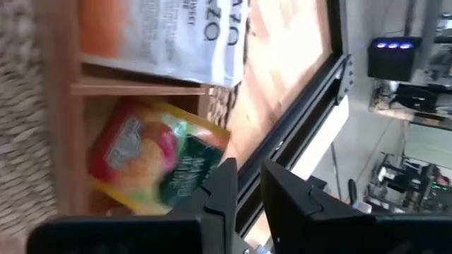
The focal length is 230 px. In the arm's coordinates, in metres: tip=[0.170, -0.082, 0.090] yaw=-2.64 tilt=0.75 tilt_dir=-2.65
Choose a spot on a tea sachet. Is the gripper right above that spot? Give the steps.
Tea sachet: at (152, 166)
Going straight down, the gripper lands at: (202, 140)
Error right in the picture: about -0.027 m
Error up in the picture: about -0.012 m
Picture right, in the arm's axes = (cos(yaw), sin(yaw)) = (cos(-2.64), sin(-2.64)) = (-0.877, -0.481)
Picture up, in the arm's axes = (-sin(yaw), cos(yaw)) = (0.481, -0.877)
Move = error right * picture right + error up * picture up = -0.027 * (-0.877, -0.481) + (-0.012) * (0.481, -0.877) = (0.018, 0.024) m
Goal = tip + move = (0.170, -0.082) + (0.018, 0.024) = (0.188, -0.058) m
Length of the move = sqrt(0.018^2 + 0.024^2) = 0.030 m
Lined up (within 0.02 m)? 0.030 >= 0.02, so no
